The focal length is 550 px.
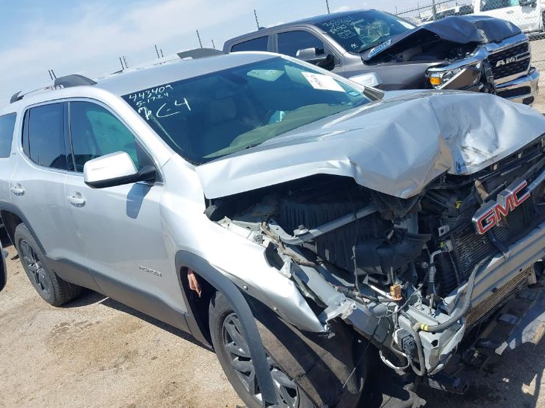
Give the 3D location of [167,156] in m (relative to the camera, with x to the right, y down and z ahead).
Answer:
(-0.61, -0.28, 3.20)

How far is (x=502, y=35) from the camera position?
23.5ft

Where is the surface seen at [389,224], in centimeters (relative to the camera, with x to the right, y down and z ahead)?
(56, 10, 260)

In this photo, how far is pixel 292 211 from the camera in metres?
2.64

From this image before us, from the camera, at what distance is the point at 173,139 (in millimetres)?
3305

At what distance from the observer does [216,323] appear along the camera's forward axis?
3.14 metres

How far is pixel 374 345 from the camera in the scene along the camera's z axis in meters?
2.58

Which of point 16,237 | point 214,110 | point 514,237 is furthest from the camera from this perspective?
point 16,237

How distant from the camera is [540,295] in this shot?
3237 millimetres

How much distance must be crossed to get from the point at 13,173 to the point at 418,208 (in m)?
3.87

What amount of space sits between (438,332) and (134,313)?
3455 millimetres

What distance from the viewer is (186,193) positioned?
10.0 feet

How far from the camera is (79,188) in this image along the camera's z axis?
3.99 m

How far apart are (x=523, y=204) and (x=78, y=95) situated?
3.14m

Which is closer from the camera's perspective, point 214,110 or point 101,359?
point 214,110

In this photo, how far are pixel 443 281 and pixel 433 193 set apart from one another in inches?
17.1

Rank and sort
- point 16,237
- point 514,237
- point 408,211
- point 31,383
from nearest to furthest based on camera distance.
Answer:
1. point 408,211
2. point 514,237
3. point 31,383
4. point 16,237

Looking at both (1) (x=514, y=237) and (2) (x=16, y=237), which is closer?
(1) (x=514, y=237)

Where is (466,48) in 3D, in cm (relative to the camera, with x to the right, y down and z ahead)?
(242, -194, 678)

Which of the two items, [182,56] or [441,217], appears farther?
[182,56]

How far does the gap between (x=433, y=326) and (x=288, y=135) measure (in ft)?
4.72

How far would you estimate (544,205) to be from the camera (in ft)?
10.8

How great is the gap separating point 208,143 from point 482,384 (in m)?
2.14
